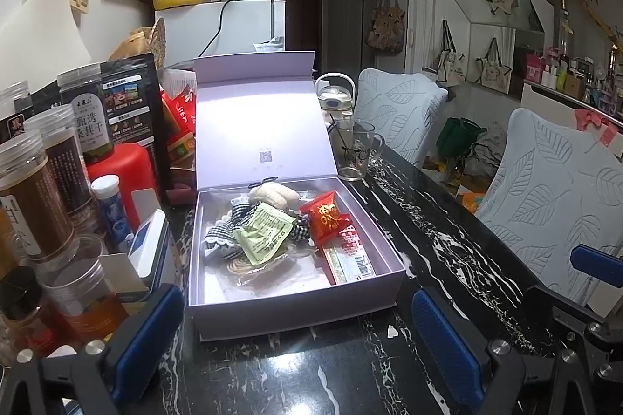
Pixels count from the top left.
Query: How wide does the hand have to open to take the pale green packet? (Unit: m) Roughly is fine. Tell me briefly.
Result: Looks like 0.05 metres.
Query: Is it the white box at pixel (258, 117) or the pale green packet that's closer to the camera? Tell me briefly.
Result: The pale green packet is closer.
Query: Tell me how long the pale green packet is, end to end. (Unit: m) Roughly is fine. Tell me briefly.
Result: My estimate is 0.07 metres.
